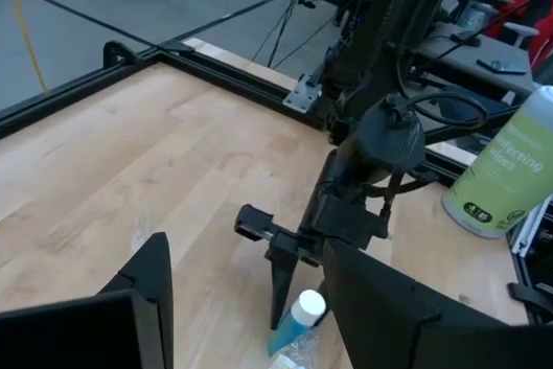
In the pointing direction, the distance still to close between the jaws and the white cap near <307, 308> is 130 millimeters.
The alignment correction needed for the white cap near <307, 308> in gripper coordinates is 43 millimeters to the right and 129 millimeters down.
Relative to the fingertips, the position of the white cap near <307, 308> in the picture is lower.
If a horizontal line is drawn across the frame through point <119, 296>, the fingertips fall above it.
